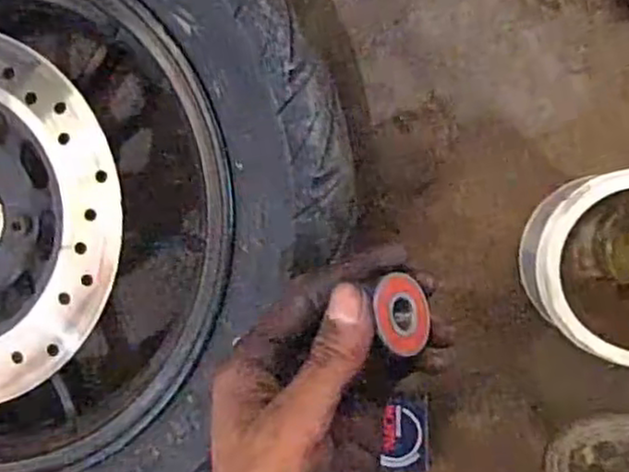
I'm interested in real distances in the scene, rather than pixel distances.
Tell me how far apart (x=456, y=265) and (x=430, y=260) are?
1.7cm

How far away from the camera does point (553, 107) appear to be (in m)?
0.445

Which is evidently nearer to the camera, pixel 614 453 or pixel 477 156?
pixel 614 453

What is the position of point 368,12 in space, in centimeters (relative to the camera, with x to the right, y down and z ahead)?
(3.5, -14.5, 45.2)

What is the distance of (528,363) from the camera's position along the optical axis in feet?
1.479

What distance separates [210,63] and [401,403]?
241 millimetres

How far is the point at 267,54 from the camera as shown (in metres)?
0.375

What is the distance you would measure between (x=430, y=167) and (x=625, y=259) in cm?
13.8

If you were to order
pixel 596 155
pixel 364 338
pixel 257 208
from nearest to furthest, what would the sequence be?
pixel 364 338 < pixel 257 208 < pixel 596 155

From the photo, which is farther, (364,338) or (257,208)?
(257,208)

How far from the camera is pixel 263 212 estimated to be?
38.2 centimetres

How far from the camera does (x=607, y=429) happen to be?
0.420 metres

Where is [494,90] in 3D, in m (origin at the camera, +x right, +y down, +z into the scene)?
(0.115, -0.093, 0.450)

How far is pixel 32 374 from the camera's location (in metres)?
0.381

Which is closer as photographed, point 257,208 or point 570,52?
point 257,208

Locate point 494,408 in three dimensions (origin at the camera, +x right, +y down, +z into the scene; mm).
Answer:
(116, 112, 455)

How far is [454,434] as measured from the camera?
459mm

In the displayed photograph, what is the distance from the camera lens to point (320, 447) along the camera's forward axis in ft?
0.858

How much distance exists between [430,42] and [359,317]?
0.242 m

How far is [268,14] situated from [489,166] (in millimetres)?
173

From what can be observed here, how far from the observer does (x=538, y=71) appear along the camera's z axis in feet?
1.464

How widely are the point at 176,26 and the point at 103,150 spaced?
3.19 inches

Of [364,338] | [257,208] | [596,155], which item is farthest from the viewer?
[596,155]
